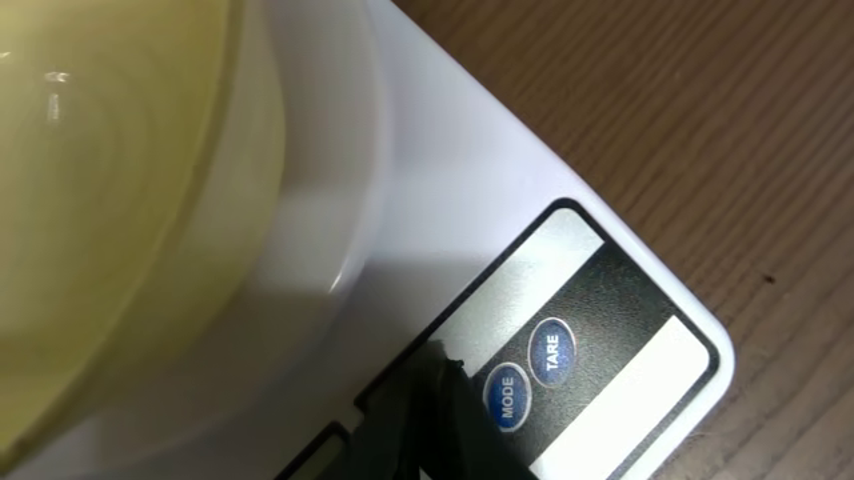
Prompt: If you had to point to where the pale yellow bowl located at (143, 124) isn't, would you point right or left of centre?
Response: right

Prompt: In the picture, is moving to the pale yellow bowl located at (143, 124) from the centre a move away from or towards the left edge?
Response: towards

